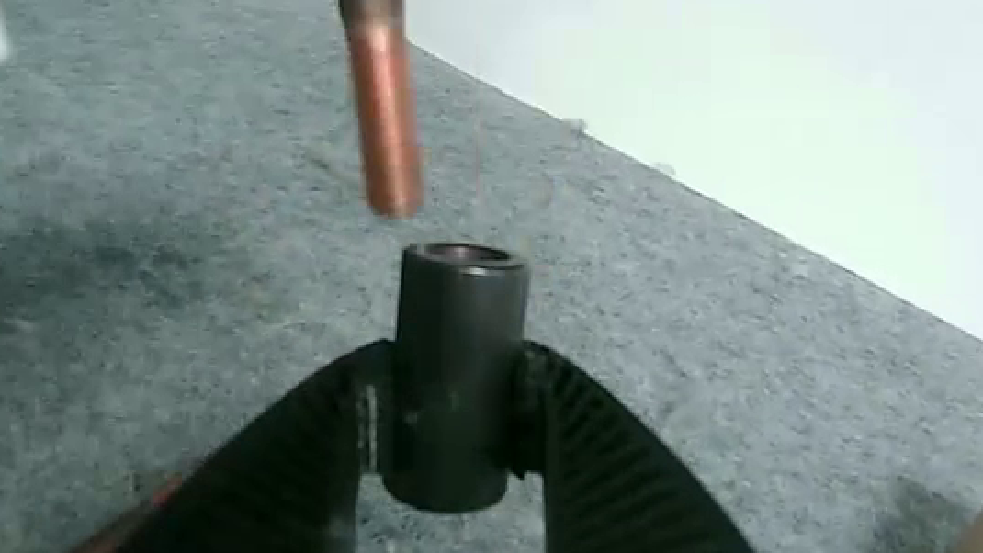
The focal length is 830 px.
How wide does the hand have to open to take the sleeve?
0.018 m
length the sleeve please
0.039 m
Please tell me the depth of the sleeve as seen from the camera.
0.118 m
